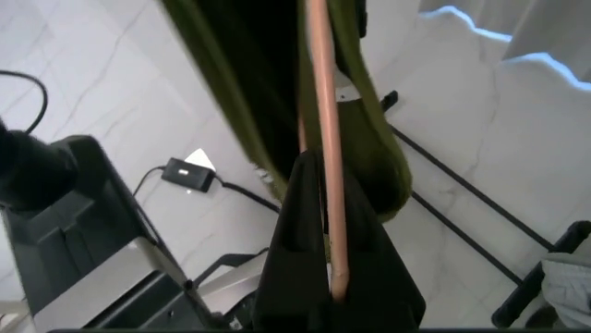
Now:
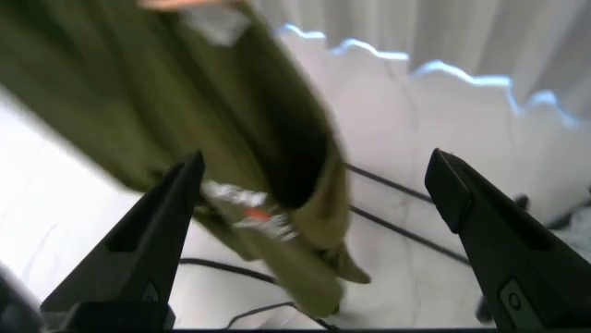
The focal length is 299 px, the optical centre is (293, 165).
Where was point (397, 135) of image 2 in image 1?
[468, 122]
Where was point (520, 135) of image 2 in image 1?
out of view
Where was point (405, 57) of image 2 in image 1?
[507, 41]
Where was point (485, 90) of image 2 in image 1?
[587, 98]
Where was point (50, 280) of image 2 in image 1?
hidden
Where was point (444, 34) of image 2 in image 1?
[566, 23]
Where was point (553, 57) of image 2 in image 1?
out of view
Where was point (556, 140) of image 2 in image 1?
out of view
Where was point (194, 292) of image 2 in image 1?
[230, 215]
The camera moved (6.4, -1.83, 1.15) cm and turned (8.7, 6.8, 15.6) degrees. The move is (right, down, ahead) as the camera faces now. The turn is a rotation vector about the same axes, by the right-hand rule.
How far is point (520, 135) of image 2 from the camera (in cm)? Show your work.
In image 1: out of view, so can't triangulate
Depth ≈ 106.3 cm
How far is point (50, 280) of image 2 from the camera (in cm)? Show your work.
In image 1: hidden, so can't triangulate
Depth ≈ 119.6 cm
